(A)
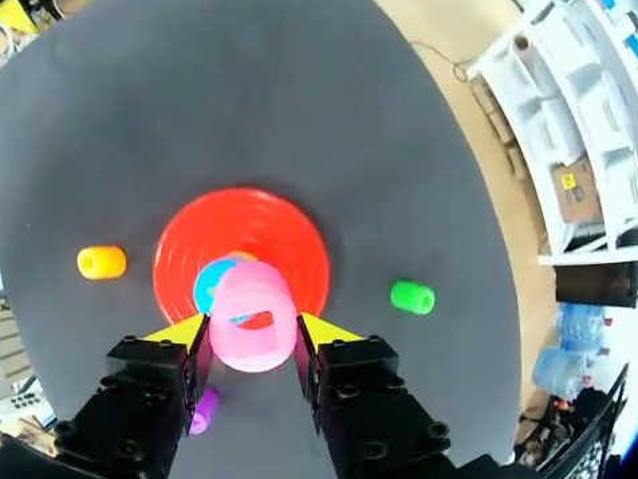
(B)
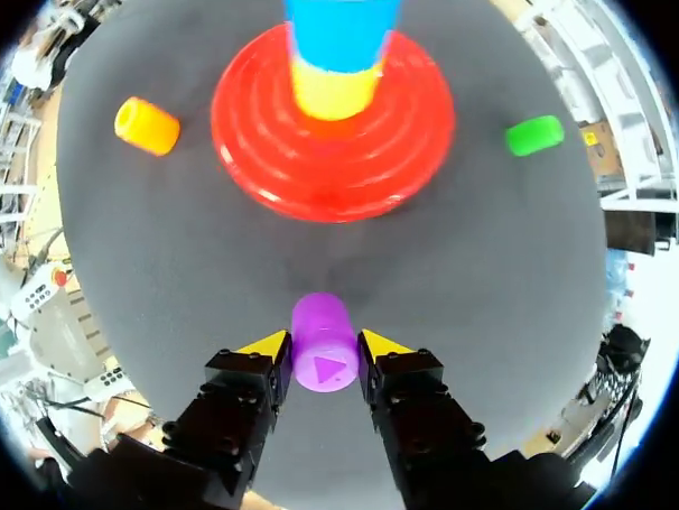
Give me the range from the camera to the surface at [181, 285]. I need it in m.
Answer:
0.166
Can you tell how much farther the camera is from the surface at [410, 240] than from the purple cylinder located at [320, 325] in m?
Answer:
0.061
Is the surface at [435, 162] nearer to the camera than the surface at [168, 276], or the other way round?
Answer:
surface at [435, 162]
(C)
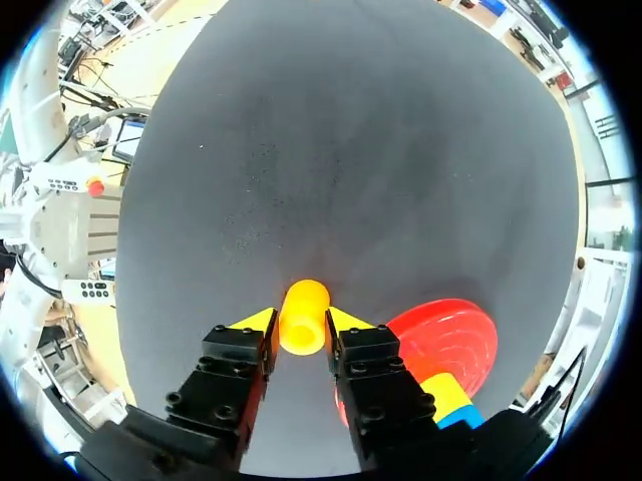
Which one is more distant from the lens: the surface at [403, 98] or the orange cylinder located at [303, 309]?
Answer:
surface at [403, 98]
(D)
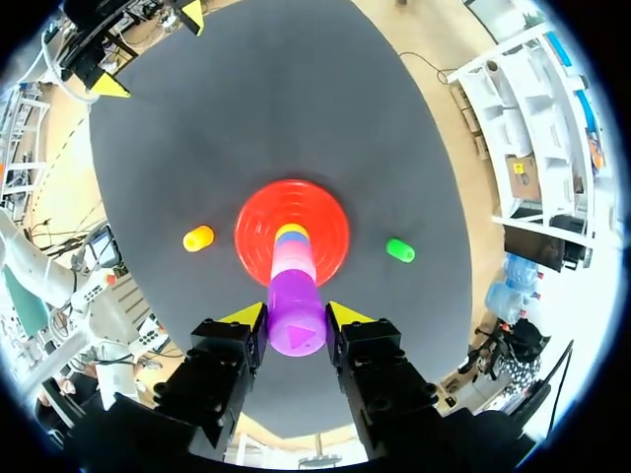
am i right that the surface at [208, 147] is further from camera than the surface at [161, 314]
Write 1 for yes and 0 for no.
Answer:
0
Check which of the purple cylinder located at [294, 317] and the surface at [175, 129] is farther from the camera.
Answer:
surface at [175, 129]
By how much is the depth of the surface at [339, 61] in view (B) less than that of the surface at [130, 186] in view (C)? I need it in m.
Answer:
0.078
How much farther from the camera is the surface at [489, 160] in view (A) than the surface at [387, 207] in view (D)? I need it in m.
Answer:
0.871
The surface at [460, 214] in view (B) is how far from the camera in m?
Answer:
0.169
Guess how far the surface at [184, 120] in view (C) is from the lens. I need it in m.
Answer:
0.148
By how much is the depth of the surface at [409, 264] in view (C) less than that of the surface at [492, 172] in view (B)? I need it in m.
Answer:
0.024
